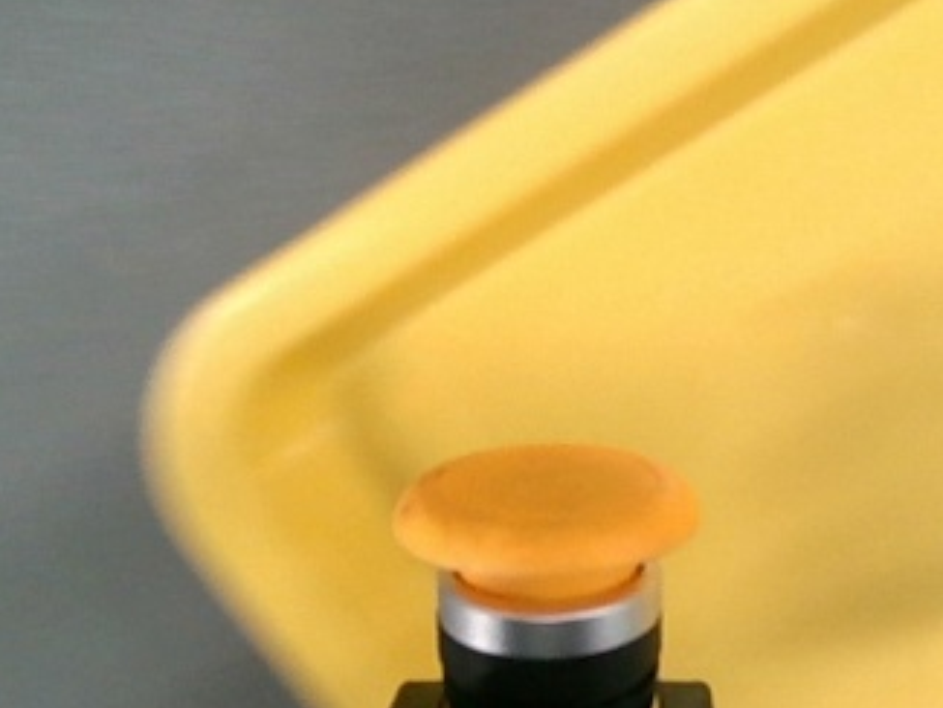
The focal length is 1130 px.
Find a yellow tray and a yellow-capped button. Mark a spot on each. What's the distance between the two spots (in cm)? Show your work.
Yellow tray: at (288, 317), depth ≈ 20.2 cm
Yellow-capped button: at (546, 523), depth ≈ 13.6 cm
Difference in the image plane ≈ 5.7 cm
Depth difference = 20.2 - 13.6 = 6.6 cm
Straight-line distance = √(difference in the image plane² + depth difference²) = √(5.7² + 6.6²) = 8.7 cm
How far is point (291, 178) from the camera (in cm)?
22.4
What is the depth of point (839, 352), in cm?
22.8
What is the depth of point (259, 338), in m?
0.20
